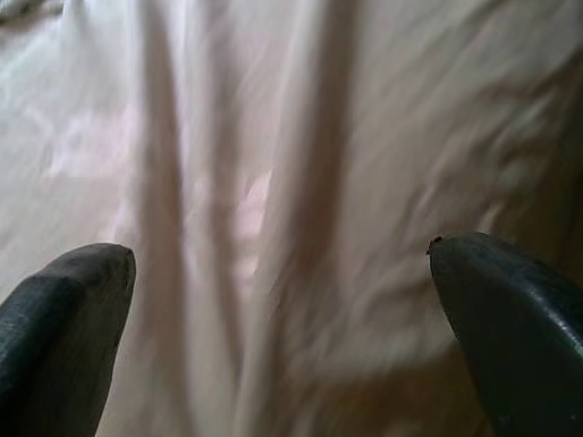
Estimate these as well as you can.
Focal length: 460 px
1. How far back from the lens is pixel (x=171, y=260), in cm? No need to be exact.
17 centimetres or so.
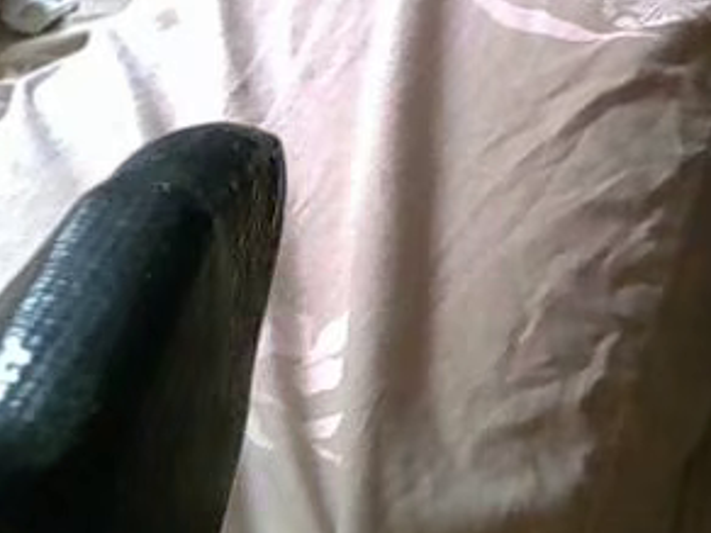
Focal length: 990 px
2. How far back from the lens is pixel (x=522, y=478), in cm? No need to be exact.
30 centimetres or so.
